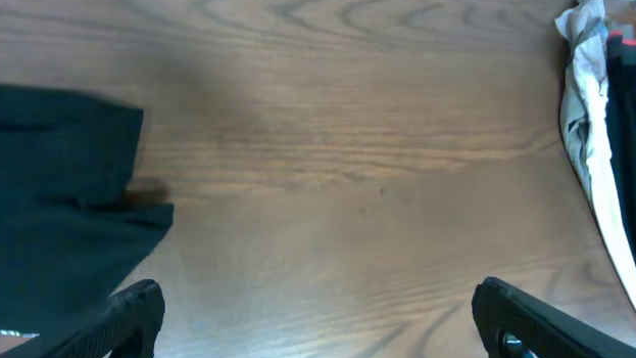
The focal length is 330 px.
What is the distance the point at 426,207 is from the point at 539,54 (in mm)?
422

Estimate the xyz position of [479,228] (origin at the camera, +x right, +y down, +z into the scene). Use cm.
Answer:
(23.0, 7.1, 47.0)

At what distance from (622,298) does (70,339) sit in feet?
2.39

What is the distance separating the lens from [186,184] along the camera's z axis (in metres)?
0.36

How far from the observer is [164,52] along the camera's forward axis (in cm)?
38.6

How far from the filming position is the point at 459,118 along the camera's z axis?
51.1 centimetres

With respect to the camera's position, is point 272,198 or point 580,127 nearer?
point 272,198

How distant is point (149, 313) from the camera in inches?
3.54

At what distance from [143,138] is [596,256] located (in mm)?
687

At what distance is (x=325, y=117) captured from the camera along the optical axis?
1.423 feet

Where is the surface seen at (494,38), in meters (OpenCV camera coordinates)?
(0.317, -0.252, 0.589)

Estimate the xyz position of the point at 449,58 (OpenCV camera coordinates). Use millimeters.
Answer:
(215, -196, 538)

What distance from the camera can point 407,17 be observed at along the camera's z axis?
53.0cm

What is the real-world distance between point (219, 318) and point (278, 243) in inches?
3.75

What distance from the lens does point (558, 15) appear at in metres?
0.68

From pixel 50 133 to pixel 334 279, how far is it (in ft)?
1.04

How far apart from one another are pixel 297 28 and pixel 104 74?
0.24 metres

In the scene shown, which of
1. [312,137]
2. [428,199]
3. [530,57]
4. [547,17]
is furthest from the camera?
[547,17]

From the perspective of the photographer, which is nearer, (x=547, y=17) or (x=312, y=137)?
(x=312, y=137)

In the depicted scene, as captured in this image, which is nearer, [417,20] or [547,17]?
[417,20]

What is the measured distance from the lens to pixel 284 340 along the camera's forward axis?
1.147ft

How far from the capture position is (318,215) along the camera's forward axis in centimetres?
39.7

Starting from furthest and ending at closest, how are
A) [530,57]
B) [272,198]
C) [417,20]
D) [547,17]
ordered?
1. [547,17]
2. [530,57]
3. [417,20]
4. [272,198]
